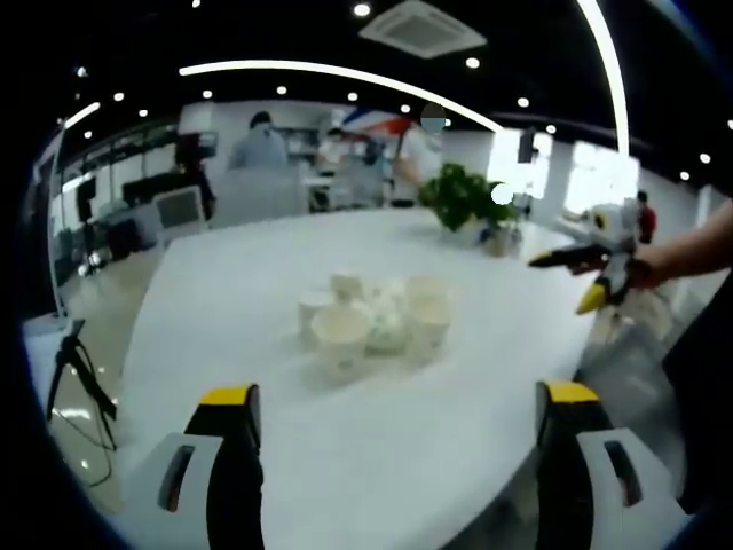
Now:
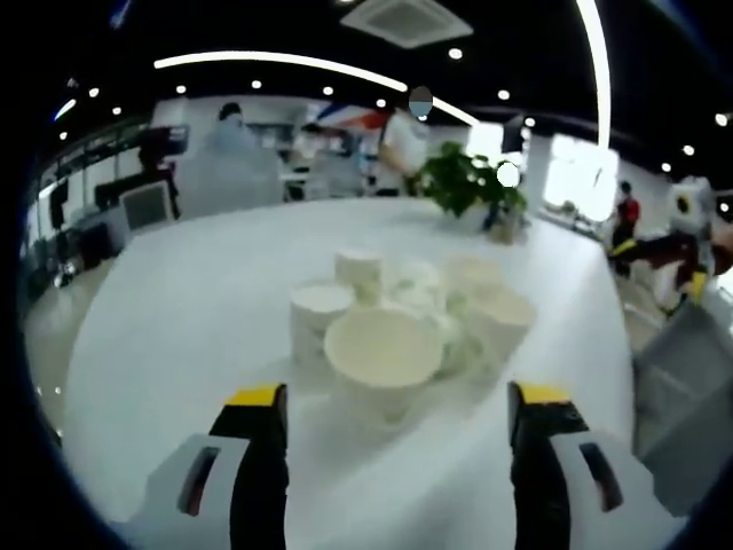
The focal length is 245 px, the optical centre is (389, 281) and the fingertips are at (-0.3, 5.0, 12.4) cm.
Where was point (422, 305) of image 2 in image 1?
[383, 307]
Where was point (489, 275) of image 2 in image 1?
[437, 289]
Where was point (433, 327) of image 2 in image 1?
[379, 321]
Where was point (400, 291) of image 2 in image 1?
[373, 296]
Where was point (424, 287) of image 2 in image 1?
[388, 294]
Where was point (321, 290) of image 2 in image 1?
[315, 293]
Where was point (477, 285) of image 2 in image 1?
[422, 296]
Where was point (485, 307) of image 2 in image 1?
[417, 311]
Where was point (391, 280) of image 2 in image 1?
[369, 288]
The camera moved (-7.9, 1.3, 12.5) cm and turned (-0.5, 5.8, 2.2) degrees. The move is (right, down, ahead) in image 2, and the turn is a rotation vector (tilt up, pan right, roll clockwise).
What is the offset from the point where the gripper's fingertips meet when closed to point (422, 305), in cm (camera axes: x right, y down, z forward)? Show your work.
In image 1: (383, 307)
Lens distortion: small
Without the rotation = (383, 307) rotated by (0.5, -5.8, -2.2) degrees = (359, 306)
Parallax in x = 359 - 422 = -63 px
Pixels from centre = 359 - 389 = -30 px
Depth = (focal length * move right - pixels from centre * move ahead) / parallax = (245 * (-7.9) - (-30) * 12.5) / (-63) = (-1935.5 - (-375)) / (-63) = -1560.5 / (-63) = 24.8 cm
Right of the camera = (x - centre x) * depth / focal length = (422 - 389) * 24.8 / 245 = 3.3 cm
Down from the camera = (y - centre y) * depth / focal length = (305 - 281) * 24.8 / 245 = 2.4 cm
From the fingertips = (right, down, depth) - fingertips = (3.3, 2.4, 24.8) - (-0.3, 5.0, 12.4) = (3.6, -2.6, 12.4) cm
Would the fingertips close on that exact spot? no
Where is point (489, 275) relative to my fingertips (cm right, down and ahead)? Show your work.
In image 1: (437, 289)
Lens distortion: too large to triangulate
Depth ≈ 26.0 cm
Right of the camera ≈ 11.3 cm
Down from the camera ≈ -0.6 cm
From the fingertips = (right, down, depth) - fingertips = (11.3, -0.6, 26.0) - (-0.3, 5.0, 12.4) = (11.6, -5.6, 13.6) cm
Would the fingertips close on that exact spot? no
